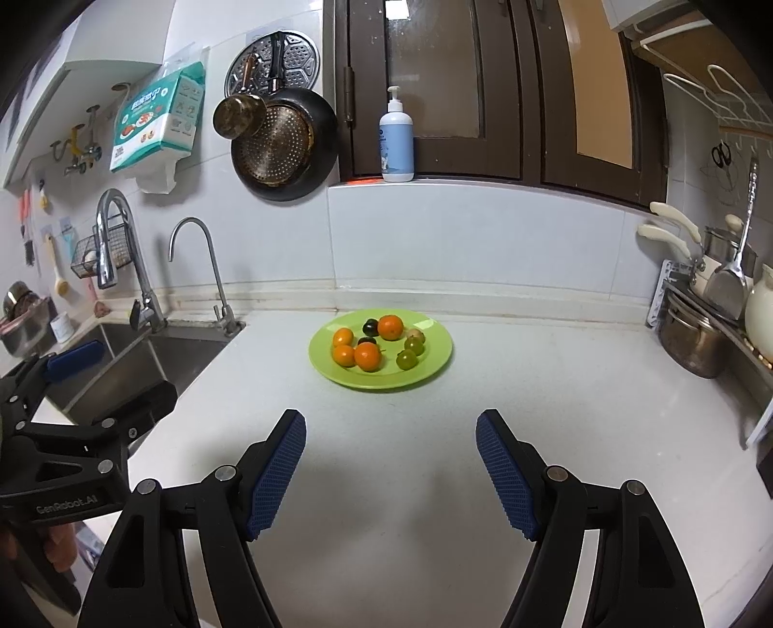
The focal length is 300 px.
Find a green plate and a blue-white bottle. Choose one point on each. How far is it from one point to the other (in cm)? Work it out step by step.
Green plate: at (438, 345), depth ≈ 45.0 cm
Blue-white bottle: at (395, 132), depth ≈ 42.8 cm
Gap in the image plane ≈ 36.9 cm
Depth gap = 45.0 - 42.8 = 2.2 cm
Straight-line distance = √(gap in the image plane² + depth gap²) = √(36.9² + 2.2²) = 37.0 cm
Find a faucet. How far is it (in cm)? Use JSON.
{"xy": [149, 310], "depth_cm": 55.9}
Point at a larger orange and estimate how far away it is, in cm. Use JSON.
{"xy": [366, 354], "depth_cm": 40.2}
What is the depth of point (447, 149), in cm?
48.7
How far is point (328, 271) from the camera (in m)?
0.577
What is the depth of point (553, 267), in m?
0.506
